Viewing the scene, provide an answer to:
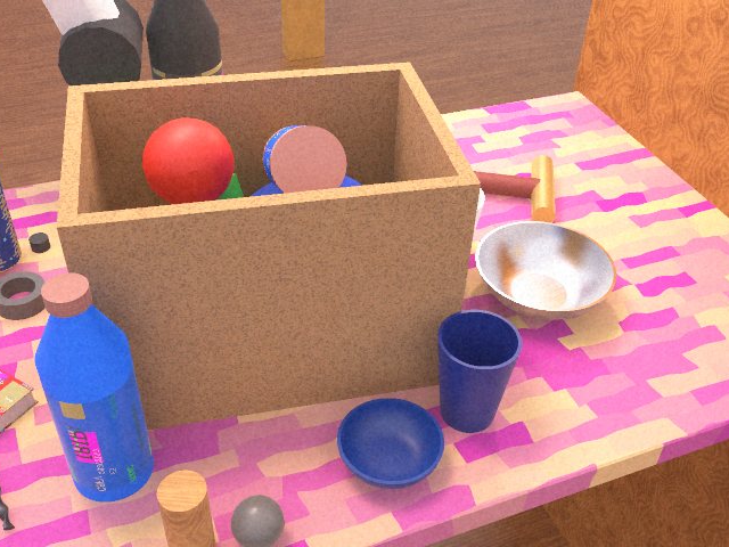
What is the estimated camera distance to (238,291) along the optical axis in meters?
0.628

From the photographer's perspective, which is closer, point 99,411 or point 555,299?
point 99,411

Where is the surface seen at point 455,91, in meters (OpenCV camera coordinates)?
(0.314, -0.630, 2.862)

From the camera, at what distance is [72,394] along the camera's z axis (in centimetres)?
56.8

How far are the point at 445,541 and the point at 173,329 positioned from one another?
104.7cm

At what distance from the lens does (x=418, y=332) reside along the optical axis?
70.2 cm

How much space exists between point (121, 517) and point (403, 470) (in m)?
0.224

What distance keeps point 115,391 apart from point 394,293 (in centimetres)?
22.6

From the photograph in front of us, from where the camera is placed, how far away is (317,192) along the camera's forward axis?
59.8 centimetres

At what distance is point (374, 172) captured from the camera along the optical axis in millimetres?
816

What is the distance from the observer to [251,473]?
674 mm

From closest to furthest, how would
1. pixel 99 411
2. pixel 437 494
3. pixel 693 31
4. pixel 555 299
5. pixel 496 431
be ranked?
pixel 99 411
pixel 437 494
pixel 496 431
pixel 555 299
pixel 693 31

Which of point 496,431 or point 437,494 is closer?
point 437,494

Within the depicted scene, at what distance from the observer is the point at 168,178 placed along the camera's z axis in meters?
0.653

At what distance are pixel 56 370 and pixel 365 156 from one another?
14.37 inches

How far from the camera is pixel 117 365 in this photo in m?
0.575

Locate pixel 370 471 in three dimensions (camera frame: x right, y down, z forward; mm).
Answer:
(5, 161, 675)
